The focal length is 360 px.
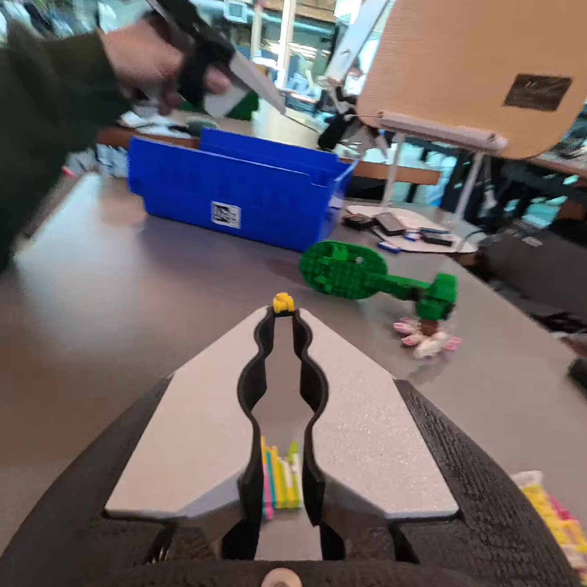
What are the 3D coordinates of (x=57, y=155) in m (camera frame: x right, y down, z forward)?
(-0.217, -0.122, 0.344)

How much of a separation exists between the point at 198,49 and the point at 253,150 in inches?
12.65

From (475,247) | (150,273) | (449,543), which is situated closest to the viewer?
(449,543)

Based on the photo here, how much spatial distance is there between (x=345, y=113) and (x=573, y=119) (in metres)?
0.47

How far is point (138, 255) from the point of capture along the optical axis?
16.89 inches

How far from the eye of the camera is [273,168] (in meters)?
0.46

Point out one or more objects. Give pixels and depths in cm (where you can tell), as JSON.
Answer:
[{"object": "yellow lego build", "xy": [560, 521]}, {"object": "tree", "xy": [343, 269], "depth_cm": 39.2}, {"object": "stand", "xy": [505, 45], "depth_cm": 56.2}, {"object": "bin", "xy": [227, 198], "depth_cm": 50.4}]

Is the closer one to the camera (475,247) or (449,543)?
(449,543)

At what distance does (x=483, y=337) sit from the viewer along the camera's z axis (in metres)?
0.39

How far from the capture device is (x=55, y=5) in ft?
15.13

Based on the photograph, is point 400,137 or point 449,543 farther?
point 400,137

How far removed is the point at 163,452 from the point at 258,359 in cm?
3.8

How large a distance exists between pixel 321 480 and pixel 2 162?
0.38 m

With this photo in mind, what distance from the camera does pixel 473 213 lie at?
7.085 feet

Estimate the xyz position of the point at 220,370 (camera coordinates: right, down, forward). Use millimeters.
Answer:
(-20, 22, 96)

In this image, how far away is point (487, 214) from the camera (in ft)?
7.68

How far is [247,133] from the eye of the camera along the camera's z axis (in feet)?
3.07

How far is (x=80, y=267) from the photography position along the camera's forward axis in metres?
0.38
